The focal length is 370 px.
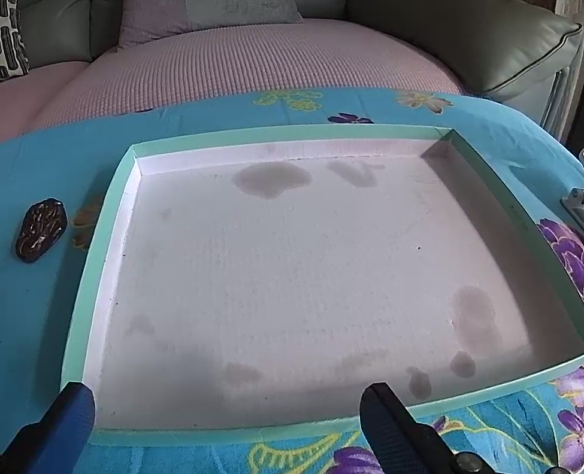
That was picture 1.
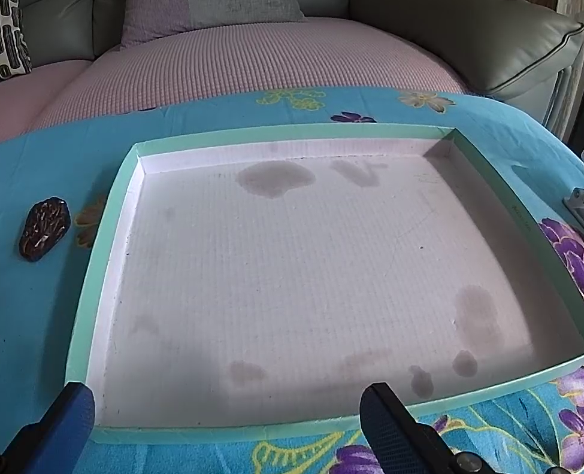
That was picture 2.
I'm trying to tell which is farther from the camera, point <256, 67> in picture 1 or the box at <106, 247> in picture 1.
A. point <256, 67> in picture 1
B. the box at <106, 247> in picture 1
A
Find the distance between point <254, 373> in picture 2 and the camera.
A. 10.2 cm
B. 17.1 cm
B
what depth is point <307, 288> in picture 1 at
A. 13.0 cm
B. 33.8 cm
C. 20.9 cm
C
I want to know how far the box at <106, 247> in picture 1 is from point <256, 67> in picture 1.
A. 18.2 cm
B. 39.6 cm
B
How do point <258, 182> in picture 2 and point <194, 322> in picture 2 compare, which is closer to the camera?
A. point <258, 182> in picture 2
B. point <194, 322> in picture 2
B
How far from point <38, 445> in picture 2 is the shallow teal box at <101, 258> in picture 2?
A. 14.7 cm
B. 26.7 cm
A
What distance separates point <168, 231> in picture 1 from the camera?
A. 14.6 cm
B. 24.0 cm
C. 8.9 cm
B
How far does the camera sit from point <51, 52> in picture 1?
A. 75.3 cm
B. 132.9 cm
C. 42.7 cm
A
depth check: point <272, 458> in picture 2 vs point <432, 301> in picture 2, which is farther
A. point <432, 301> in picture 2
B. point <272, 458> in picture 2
A
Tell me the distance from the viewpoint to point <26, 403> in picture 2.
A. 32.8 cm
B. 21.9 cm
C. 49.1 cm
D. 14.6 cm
D
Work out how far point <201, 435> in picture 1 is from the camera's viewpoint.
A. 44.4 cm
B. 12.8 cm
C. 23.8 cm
B
